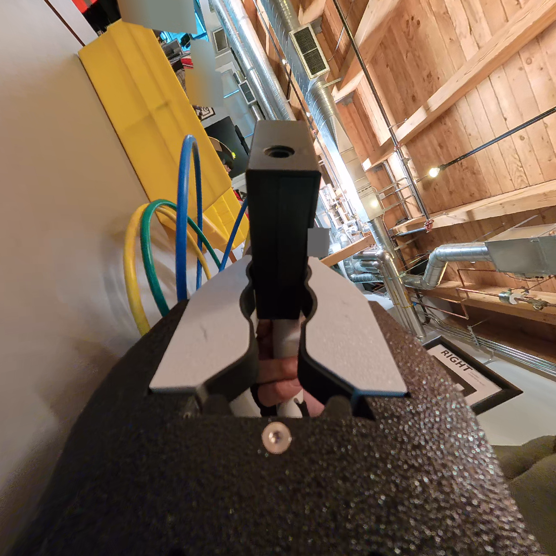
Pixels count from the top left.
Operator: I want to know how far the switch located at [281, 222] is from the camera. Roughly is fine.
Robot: Close to 0.1 meters.
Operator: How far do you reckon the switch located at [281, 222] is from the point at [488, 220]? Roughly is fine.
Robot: About 3.8 meters, straight-line.
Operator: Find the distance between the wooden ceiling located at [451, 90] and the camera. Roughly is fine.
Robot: The depth is 2.2 meters.
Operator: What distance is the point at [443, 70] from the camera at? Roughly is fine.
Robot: 2.5 meters or so.
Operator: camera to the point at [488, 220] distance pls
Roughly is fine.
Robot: The camera is 2.8 meters from the point at [488, 220].
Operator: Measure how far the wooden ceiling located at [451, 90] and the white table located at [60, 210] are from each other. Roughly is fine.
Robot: Somewhere around 3.2 meters.
